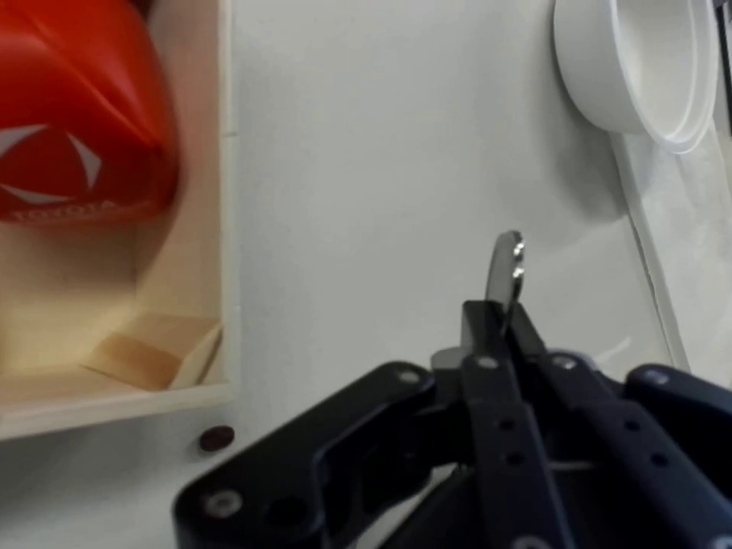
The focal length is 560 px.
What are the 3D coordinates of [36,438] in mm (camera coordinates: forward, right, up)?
(159, -91, -46)

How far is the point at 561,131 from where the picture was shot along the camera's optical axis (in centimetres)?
34.4

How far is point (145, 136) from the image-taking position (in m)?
0.126

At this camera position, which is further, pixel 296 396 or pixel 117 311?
pixel 296 396

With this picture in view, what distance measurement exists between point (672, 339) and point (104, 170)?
44.5 cm

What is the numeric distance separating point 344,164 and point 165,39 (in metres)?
0.091

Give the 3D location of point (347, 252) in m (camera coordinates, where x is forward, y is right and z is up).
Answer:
(0.232, -0.008, 0.009)

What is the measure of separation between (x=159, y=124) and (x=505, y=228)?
0.213 metres

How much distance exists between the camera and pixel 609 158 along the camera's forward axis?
38.3cm

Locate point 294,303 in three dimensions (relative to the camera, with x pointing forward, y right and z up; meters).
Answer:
(0.215, -0.027, -0.011)

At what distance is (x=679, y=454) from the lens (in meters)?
0.088

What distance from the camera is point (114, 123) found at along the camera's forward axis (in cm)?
12.1

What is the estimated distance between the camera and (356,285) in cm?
23.6

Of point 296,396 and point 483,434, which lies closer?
point 483,434

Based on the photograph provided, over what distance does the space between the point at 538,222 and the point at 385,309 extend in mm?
131

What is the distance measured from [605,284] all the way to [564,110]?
121mm

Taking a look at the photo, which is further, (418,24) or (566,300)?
(566,300)

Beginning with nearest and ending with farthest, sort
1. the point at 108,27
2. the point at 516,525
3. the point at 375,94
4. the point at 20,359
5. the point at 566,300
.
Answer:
the point at 516,525 → the point at 108,27 → the point at 20,359 → the point at 375,94 → the point at 566,300

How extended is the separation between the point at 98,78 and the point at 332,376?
0.142m

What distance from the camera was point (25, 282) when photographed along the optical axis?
0.514ft

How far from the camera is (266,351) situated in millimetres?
207

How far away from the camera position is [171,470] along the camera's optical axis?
0.601 ft

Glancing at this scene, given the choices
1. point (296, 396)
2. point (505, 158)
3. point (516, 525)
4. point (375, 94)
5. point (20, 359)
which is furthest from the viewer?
point (505, 158)
